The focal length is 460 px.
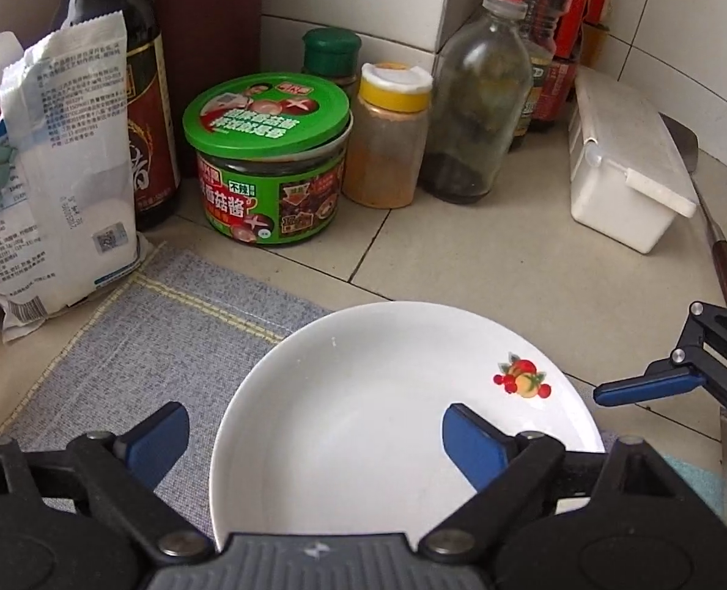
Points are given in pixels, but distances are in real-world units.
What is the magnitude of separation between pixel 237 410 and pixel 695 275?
0.424 meters

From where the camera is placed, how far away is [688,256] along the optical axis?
1.228 ft

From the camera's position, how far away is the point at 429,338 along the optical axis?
22.8 cm

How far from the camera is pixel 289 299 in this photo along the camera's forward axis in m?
0.262

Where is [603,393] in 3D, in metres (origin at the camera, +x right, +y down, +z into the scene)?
(0.119, 0.047, 0.198)

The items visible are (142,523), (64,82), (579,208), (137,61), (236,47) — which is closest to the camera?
(142,523)

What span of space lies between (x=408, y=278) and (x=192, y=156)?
0.178m

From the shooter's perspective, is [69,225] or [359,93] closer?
[69,225]

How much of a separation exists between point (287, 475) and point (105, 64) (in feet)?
0.722

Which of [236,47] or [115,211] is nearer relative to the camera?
[115,211]

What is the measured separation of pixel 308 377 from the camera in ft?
0.694

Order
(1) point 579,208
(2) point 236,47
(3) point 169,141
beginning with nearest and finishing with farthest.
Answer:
(3) point 169,141, (2) point 236,47, (1) point 579,208

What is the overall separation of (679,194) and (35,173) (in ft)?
1.417

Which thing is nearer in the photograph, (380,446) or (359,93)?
(380,446)

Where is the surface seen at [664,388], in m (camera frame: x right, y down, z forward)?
(0.142, 0.042, 0.176)

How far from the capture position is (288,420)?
0.206 metres

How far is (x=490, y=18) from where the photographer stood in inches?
9.85

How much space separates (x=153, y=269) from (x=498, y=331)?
8.04 inches

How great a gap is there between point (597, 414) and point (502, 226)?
0.163 metres

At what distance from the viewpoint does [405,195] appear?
0.328m

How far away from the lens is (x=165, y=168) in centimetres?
26.4

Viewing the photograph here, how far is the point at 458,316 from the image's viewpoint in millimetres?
226

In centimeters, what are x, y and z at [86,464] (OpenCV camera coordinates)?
(-5.5, 3.5, 7.5)
